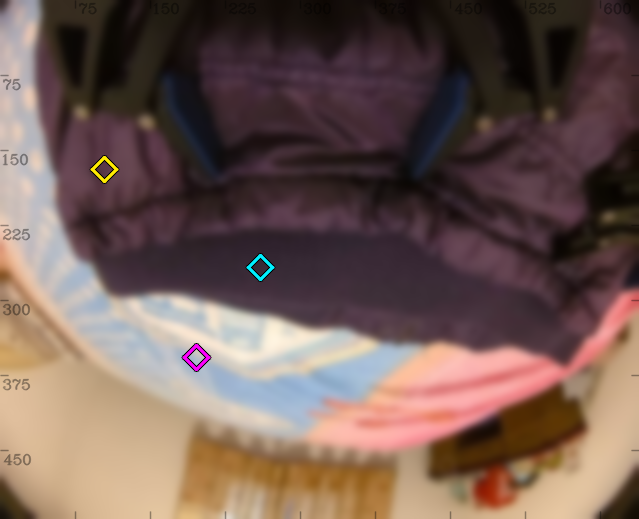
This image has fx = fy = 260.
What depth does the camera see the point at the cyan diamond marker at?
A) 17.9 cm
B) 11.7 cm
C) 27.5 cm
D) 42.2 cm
B)
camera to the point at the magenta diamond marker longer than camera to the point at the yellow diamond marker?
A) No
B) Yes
B)
